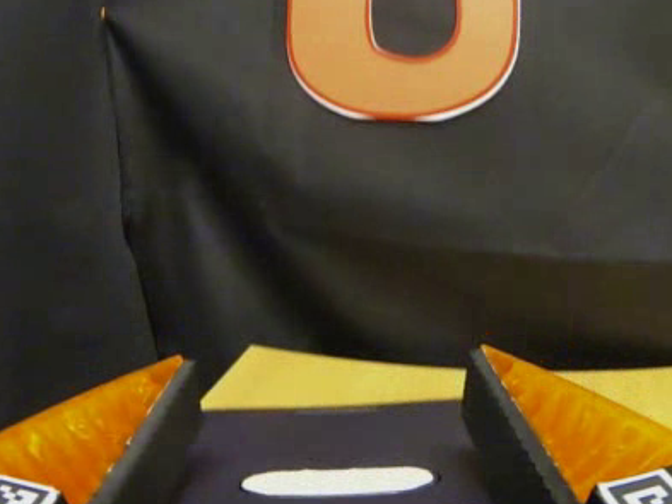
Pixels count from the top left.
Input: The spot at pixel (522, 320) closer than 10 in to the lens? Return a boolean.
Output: false
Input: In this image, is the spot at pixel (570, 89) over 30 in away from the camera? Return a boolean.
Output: false
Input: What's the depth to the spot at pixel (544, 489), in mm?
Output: The camera is 90 mm from the spot at pixel (544, 489).
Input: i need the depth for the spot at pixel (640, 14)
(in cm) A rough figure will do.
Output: It's 42 cm away.
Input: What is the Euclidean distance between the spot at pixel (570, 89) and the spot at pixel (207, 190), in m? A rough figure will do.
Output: roughly 0.47 m
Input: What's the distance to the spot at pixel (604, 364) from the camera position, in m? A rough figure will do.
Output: Close to 0.61 m.
